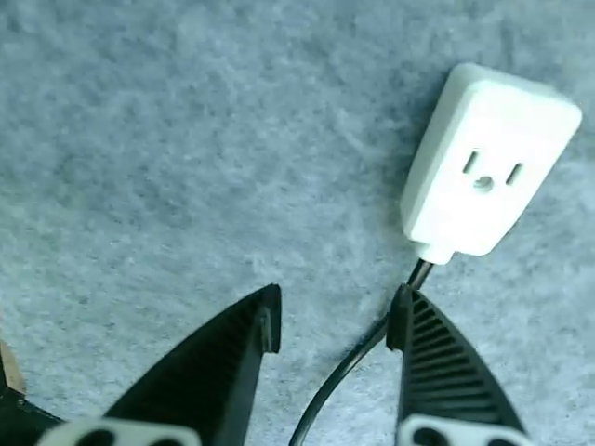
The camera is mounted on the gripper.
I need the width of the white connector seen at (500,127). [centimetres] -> Around 3.2 cm across.
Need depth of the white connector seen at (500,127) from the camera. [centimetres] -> It's about 10.0 cm away.
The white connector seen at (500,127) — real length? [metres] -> 0.057 m end to end.
